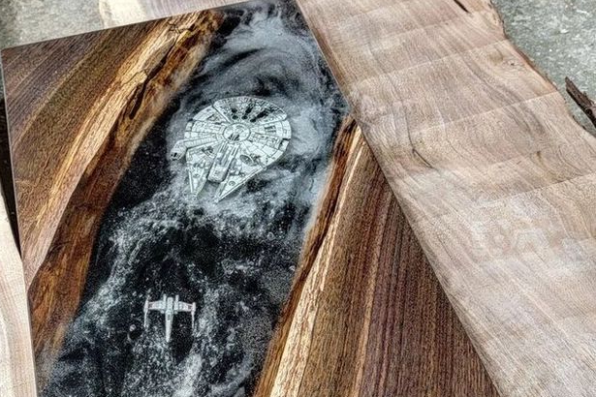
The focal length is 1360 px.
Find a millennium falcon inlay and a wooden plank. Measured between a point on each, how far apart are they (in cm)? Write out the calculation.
Millennium falcon inlay: pixel (232, 142), depth ≈ 109.6 cm
Wooden plank: pixel (186, 379), depth ≈ 95.6 cm
Gap in the image plane ≈ 18.9 cm
Depth gap = 109.6 - 95.6 = 14.0 cm
Straight-line distance = sqrt(gap in the image plane^2 + depth gap^2) = sqrt(18.9^2 + 14.0^2) = 23.5 cm
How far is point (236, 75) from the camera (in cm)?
115.8
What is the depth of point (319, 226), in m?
1.028
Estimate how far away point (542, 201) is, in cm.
105.7
